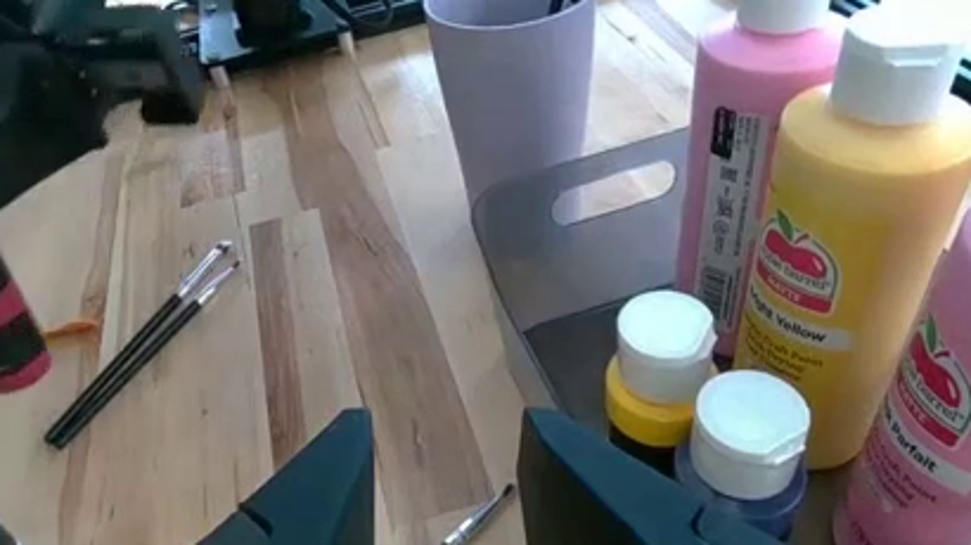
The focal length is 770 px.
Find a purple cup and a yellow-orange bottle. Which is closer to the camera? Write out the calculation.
Purple cup: pixel (515, 50), depth ≈ 34.3 cm
Yellow-orange bottle: pixel (882, 138), depth ≈ 20.0 cm
Comparison: 20.0 < 34.3
Answer: yellow-orange bottle
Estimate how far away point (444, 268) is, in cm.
41.2
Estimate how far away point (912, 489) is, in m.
0.21
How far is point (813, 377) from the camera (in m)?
0.25
